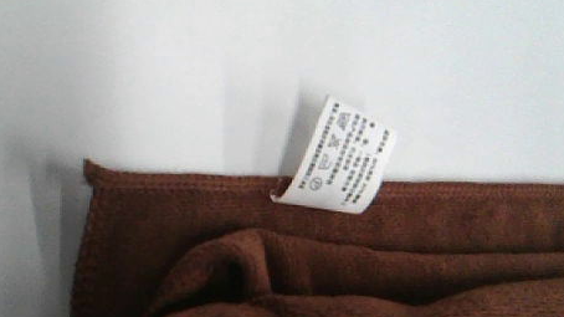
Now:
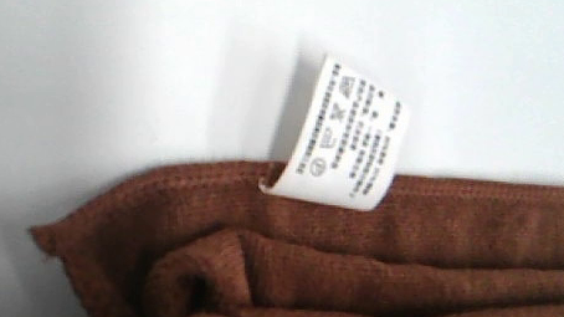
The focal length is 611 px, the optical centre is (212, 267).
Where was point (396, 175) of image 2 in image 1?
[384, 183]
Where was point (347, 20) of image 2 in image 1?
[340, 66]
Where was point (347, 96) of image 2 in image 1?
[343, 128]
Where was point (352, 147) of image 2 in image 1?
[344, 168]
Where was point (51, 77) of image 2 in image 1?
[121, 130]
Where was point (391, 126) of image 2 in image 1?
[379, 149]
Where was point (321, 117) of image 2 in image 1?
[320, 145]
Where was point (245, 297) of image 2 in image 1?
[270, 284]
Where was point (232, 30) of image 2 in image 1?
[251, 83]
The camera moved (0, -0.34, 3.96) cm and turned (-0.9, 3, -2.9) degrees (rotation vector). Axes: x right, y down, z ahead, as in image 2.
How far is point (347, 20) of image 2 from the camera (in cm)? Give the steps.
In image 1: (340, 66)
Lens distortion: small
Corrected for the turn = (340, 66) rotated by (0.9, -3, 2.9) degrees = (318, 63)
Parallax in y = 63 - 20 = 43 px
Pixels from centre = 63 - 267 = -204 px
Depth = (focal length * move down - pixels from centre * move ahead) / parallax = (611 * (-0.34) - (-204) * 3.96) / 43 = (-207.74 - (-807.84)) / 43 = 600.1 / 43 = 14.0 cm
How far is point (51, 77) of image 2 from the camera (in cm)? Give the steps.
In image 1: (121, 130)
Lens distortion: small
Corrected for the turn = (121, 130) rotated by (0.9, -3, 2.9) degrees = (95, 113)
Parallax in x = 95 - 51 = 44 px
Pixels from centre = 95 - 212 = -117 px
Depth = (focal length * move right - pixels from centre * move ahead) / parallax = (611 * 0 - (-117) * 3.96) / 44 = (0 - (-463.32)) / 44 = 463.32 / 44 = 10.5 cm
